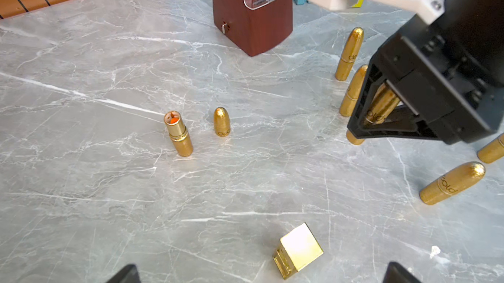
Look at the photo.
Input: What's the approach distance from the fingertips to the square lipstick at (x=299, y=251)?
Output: about 58 mm
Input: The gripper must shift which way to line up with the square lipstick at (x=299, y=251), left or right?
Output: right
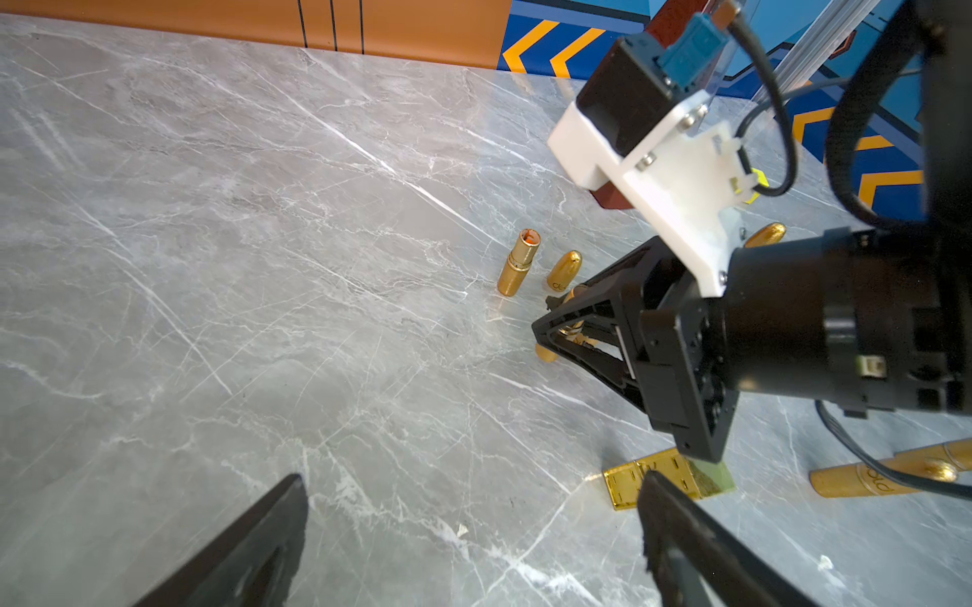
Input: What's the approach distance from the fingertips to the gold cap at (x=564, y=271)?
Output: about 202 mm
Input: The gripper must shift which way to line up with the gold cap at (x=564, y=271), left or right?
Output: right
